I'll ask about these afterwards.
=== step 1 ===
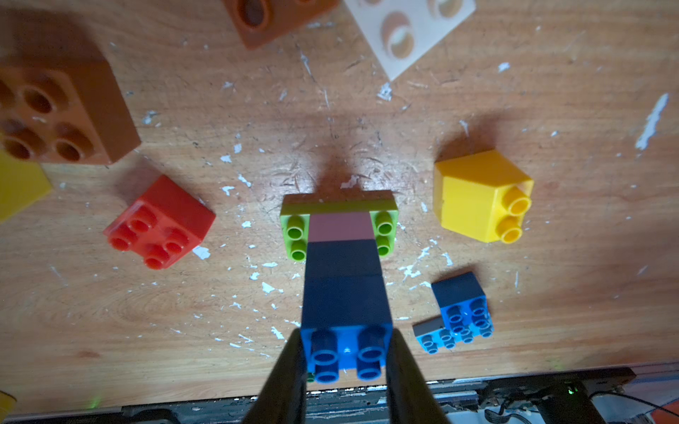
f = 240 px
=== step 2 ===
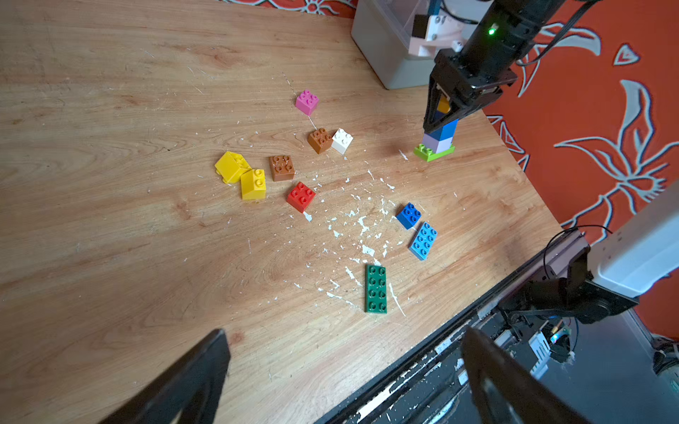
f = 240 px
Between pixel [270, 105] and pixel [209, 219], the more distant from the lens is pixel [270, 105].
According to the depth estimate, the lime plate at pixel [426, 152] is forty-three centimetres from the camera.
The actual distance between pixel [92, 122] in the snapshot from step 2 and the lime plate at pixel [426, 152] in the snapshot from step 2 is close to fifty centimetres.
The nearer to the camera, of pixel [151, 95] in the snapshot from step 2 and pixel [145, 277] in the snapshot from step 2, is pixel [145, 277] in the snapshot from step 2.
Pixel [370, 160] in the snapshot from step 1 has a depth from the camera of twelve centimetres.
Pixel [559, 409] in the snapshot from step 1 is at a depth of thirty-one centimetres.
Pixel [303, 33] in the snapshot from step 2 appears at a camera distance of fifty-five centimetres.
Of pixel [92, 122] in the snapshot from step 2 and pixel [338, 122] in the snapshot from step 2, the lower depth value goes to pixel [92, 122] in the snapshot from step 2.
